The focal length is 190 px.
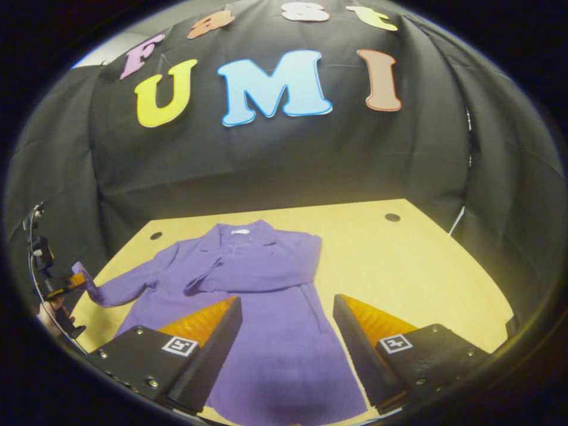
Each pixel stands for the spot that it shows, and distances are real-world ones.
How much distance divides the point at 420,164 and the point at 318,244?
0.531m

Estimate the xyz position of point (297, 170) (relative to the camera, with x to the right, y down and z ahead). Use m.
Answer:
(0.046, -0.159, 0.612)

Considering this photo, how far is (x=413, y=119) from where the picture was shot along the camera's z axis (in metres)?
0.491

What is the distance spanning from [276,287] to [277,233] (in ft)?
0.728

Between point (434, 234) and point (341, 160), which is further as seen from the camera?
point (341, 160)

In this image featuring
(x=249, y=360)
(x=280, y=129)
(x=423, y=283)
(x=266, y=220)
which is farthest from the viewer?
(x=266, y=220)

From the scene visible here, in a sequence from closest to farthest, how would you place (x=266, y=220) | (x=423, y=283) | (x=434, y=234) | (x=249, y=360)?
(x=249, y=360), (x=423, y=283), (x=434, y=234), (x=266, y=220)

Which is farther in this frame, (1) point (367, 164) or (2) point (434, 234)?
(1) point (367, 164)

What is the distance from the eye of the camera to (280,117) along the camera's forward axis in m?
0.521

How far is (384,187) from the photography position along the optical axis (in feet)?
2.079

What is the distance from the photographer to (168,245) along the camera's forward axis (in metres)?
0.528

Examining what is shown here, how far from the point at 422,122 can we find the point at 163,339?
83.7 centimetres

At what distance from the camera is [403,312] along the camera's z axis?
0.778ft

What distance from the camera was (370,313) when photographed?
102mm

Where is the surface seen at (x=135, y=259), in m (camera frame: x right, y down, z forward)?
(-0.480, 0.164, 0.456)

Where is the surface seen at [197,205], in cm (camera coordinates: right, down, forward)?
(-33.4, -3.7, 68.5)

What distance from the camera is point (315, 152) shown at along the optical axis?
0.575 m

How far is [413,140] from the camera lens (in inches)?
20.91

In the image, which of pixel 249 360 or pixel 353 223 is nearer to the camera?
pixel 249 360

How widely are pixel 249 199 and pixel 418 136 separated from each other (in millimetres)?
688

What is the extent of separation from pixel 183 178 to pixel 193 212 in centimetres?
15.7

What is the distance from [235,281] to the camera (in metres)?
0.353

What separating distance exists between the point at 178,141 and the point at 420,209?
96.4 centimetres
